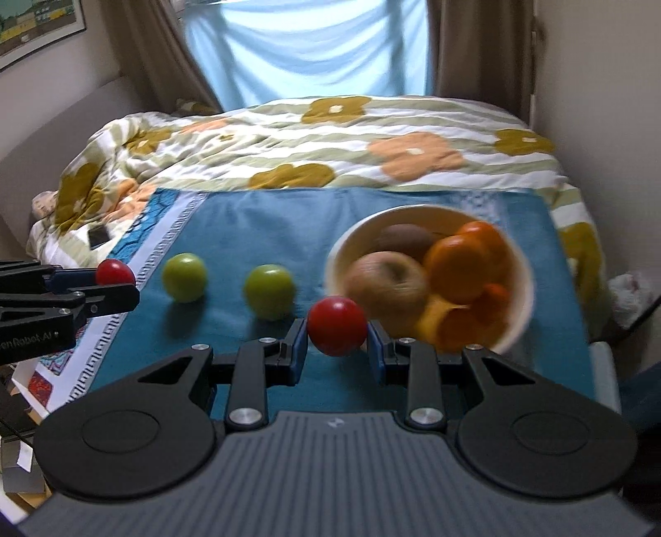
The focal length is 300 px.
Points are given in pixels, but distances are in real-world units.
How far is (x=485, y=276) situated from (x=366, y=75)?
1.54 m

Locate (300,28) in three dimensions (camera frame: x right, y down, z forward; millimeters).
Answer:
(-172, -1169, 1284)

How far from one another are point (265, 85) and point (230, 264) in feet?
5.03

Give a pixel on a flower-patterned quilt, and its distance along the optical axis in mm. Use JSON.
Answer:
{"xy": [330, 136], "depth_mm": 1005}

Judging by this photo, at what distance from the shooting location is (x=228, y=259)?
37.6cm

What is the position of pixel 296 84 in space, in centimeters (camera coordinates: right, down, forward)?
(-20.5, -93.3, 150.8)

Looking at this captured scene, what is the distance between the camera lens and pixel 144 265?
1.275 feet

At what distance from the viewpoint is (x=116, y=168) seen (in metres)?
0.96

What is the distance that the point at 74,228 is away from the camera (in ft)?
2.70

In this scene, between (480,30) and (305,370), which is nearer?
(305,370)

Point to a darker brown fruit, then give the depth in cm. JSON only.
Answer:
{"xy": [405, 239], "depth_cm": 30.6}

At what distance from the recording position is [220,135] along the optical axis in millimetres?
1129

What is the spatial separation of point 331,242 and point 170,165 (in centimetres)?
101.5

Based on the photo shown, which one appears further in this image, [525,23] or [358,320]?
[525,23]

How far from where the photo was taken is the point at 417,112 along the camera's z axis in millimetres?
1057

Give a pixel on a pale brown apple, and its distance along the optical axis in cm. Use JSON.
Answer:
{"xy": [383, 284], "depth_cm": 22.8}

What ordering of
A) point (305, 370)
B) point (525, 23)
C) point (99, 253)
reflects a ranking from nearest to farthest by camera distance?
point (305, 370)
point (99, 253)
point (525, 23)

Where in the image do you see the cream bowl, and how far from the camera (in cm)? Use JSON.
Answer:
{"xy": [522, 264], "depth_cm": 26.9}

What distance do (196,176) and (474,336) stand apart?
1012 mm

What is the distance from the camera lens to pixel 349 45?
1.33 metres

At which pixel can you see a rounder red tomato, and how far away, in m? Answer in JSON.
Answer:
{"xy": [337, 326], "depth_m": 0.130}

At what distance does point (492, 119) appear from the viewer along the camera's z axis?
101.5 centimetres
